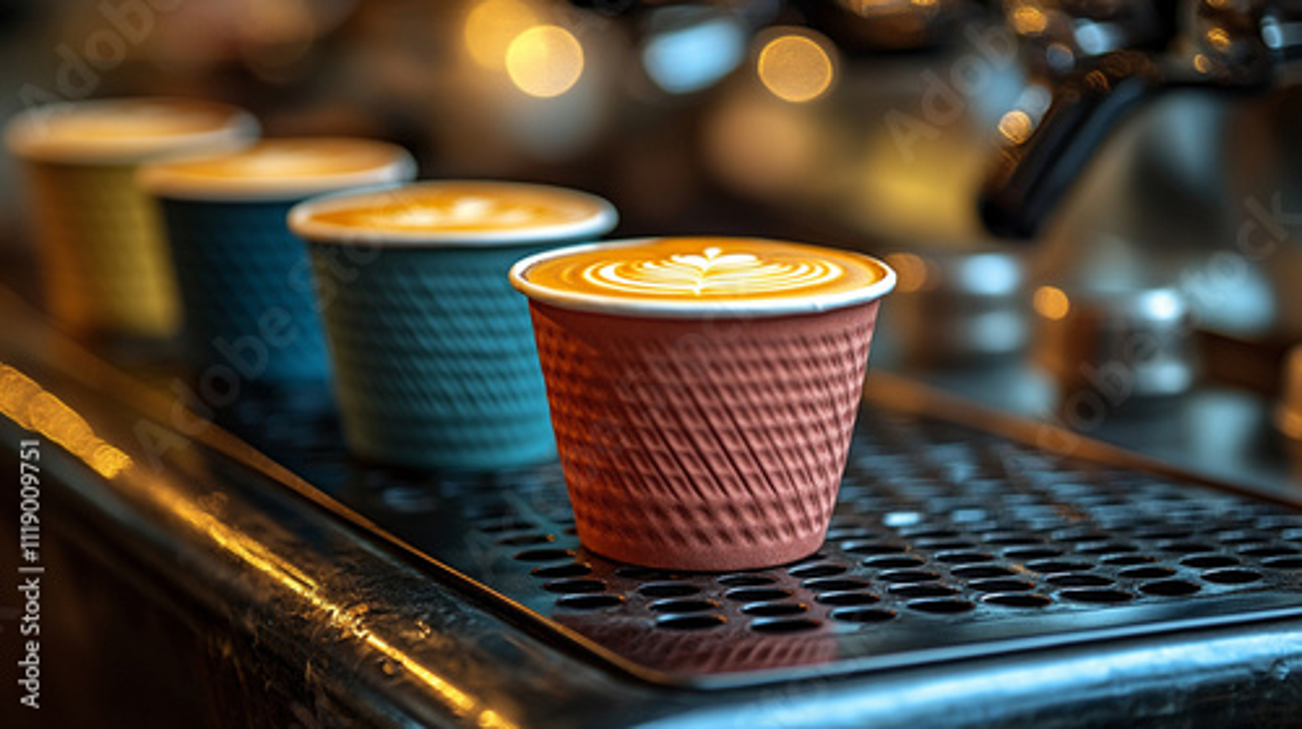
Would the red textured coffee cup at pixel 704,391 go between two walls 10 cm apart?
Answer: Yes
